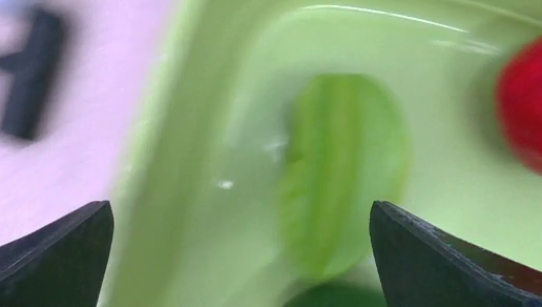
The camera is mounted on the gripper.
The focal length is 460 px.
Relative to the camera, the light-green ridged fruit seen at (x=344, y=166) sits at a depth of 20 centimetres.
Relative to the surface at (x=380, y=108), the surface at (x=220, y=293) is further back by 3 centimetres.
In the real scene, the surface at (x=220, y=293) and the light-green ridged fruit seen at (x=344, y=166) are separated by 10 centimetres, point to point.
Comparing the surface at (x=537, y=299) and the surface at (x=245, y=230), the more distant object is the surface at (x=245, y=230).
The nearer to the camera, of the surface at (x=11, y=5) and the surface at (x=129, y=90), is the surface at (x=11, y=5).
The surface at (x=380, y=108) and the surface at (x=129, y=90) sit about 13 centimetres from each other.
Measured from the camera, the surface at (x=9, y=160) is 24 centimetres away.
